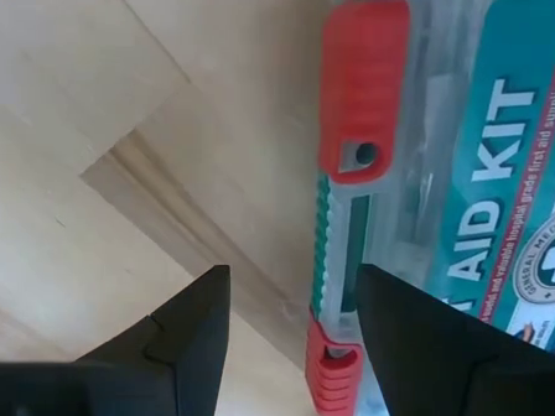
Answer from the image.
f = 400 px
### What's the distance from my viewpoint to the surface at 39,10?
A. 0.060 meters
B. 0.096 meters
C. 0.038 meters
B. 0.096 meters

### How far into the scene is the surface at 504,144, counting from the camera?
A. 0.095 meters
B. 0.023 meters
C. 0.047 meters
A. 0.095 meters

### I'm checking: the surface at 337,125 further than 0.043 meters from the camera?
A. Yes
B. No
A. Yes

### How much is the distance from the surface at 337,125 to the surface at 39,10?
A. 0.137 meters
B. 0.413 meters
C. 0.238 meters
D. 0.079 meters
D. 0.079 meters

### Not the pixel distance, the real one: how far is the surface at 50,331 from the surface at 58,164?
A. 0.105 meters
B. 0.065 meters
B. 0.065 meters

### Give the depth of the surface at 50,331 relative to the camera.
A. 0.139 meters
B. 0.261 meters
A. 0.139 meters

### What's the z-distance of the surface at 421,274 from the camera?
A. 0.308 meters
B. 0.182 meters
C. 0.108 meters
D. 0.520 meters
C. 0.108 meters

